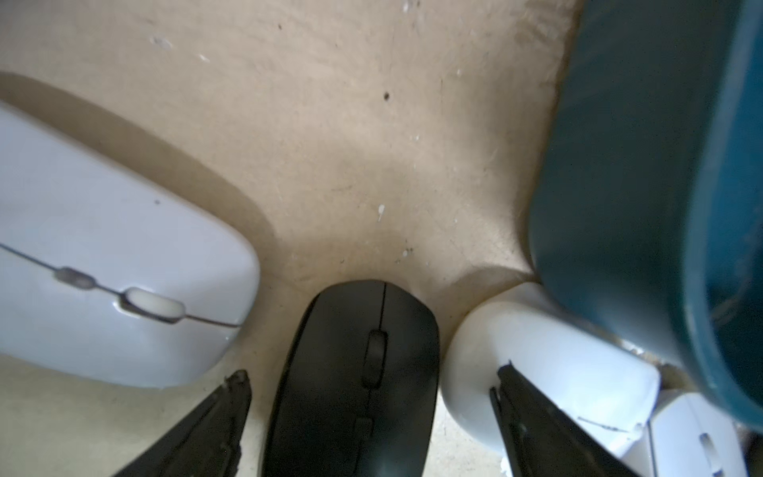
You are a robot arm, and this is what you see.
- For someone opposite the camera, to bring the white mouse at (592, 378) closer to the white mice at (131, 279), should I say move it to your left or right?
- Right.
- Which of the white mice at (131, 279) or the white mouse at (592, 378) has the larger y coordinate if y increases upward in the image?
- The white mice.
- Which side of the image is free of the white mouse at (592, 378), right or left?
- Left.
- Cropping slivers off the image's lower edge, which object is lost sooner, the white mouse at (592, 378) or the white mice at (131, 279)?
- The white mouse.
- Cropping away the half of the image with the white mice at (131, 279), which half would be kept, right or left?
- Right.
